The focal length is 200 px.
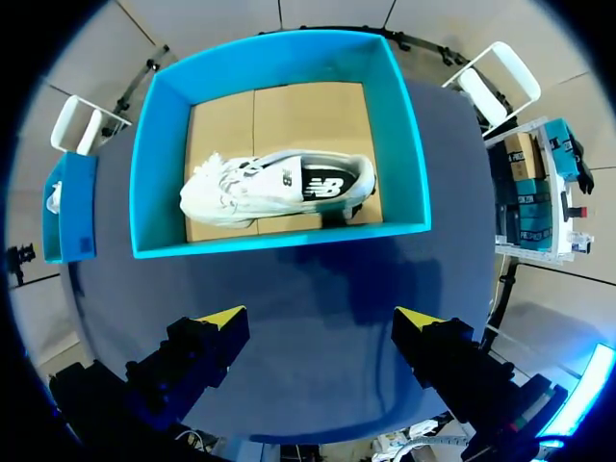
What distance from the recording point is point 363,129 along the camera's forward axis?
1.053 ft

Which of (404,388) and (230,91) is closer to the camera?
(230,91)

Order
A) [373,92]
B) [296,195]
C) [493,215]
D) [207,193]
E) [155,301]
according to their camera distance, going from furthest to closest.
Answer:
[493,215] → [155,301] → [373,92] → [207,193] → [296,195]

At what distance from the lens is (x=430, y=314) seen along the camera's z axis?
35.8 centimetres

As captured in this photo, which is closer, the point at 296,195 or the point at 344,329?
the point at 296,195

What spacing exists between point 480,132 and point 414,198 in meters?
0.386

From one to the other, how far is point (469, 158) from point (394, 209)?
27.2 centimetres

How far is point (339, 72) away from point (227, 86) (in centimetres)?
20.8

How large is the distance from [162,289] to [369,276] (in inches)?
16.69

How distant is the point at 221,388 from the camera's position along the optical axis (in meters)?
0.345

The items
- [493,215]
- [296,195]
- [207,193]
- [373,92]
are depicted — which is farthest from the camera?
[493,215]

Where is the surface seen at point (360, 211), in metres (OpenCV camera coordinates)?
(0.066, -0.043, 0.332)

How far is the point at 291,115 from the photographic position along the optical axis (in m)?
0.313

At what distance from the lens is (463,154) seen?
0.342 metres

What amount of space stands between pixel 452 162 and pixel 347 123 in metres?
0.235

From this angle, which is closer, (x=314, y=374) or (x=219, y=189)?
(x=219, y=189)

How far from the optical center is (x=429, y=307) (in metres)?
0.357

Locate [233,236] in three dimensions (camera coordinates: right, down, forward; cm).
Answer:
(-14.9, -0.1, 32.1)

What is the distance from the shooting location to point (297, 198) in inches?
8.69

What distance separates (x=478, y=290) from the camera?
1.199 ft

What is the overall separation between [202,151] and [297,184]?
239mm

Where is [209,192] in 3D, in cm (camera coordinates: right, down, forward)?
(-14.9, -6.0, 23.7)

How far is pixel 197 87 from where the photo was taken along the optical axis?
0.792 feet
